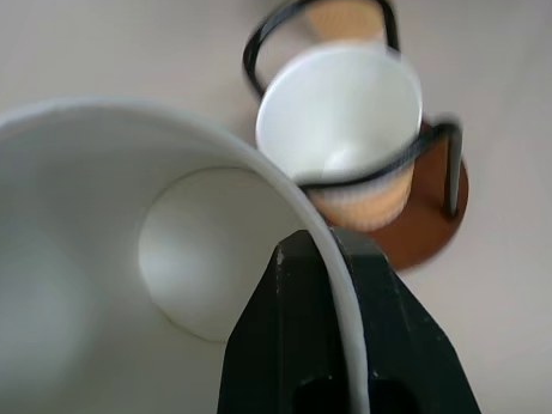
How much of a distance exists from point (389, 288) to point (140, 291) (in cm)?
8.8

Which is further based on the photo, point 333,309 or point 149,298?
point 149,298

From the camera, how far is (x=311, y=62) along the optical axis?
219 mm

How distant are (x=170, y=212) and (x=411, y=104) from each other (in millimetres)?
131

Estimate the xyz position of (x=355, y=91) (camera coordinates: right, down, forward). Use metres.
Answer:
(0.039, -0.057, 0.236)

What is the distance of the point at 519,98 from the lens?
28.3cm

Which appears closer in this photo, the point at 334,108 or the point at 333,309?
the point at 333,309

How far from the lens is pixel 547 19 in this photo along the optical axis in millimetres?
294

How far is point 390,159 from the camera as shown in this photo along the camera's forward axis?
20.4 centimetres

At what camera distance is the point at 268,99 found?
0.714ft

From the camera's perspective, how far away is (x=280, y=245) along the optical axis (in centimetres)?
7.5

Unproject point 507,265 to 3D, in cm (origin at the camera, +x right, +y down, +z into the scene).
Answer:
(12.6, 3.2, 25.8)

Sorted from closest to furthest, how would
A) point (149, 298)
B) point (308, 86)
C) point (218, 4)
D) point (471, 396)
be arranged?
1. point (471, 396)
2. point (149, 298)
3. point (308, 86)
4. point (218, 4)

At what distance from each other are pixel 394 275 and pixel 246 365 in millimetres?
25

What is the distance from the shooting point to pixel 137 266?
5.24 inches

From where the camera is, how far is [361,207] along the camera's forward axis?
236mm

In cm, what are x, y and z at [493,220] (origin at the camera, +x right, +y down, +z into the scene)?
(12.2, 0.8, 26.6)

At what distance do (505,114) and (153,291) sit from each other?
0.239 metres

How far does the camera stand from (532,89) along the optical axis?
283 mm

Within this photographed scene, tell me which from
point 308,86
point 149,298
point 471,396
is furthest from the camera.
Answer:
point 308,86

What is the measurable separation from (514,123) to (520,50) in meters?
0.050

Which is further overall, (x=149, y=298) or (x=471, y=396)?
(x=149, y=298)
